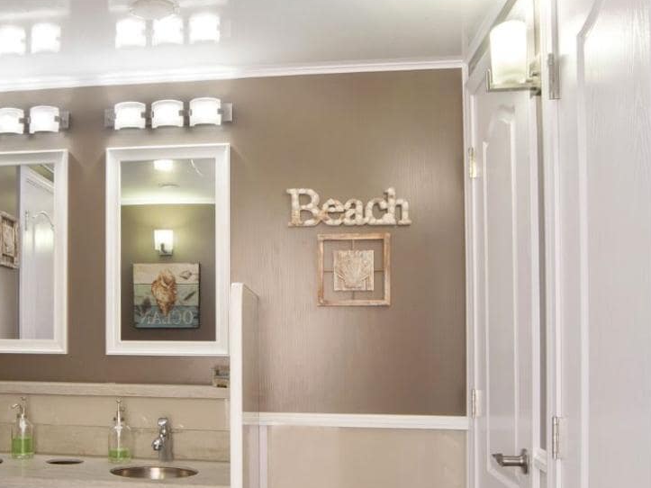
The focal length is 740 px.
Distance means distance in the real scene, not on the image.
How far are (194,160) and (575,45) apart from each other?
1559mm

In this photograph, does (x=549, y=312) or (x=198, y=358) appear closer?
(x=549, y=312)

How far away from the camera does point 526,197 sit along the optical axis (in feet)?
6.69

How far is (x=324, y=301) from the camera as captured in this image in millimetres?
2812

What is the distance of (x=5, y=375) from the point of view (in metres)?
2.73

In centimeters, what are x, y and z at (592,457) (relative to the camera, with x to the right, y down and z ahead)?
(50, 43, 155)

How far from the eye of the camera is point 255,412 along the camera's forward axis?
2.59 metres

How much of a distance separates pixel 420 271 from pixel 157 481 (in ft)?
4.06

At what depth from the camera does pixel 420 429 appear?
2744 millimetres

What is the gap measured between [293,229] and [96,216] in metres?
0.77

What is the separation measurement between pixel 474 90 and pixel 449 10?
299mm

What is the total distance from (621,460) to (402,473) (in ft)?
4.56

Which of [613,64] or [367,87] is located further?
[367,87]

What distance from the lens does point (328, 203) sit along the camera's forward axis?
2.86 metres

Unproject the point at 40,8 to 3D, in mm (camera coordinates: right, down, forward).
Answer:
(-909, -737, 2323)

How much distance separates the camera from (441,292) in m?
2.84

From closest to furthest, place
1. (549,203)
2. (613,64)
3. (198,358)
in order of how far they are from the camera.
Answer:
(613,64), (549,203), (198,358)

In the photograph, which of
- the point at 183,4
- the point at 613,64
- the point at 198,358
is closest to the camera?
the point at 613,64

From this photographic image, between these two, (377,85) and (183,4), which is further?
(377,85)

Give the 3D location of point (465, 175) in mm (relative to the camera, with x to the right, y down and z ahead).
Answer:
(458, -222, 2840)

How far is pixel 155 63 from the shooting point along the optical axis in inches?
111

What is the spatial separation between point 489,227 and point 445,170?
0.48 m

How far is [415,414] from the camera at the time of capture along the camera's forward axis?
2757mm
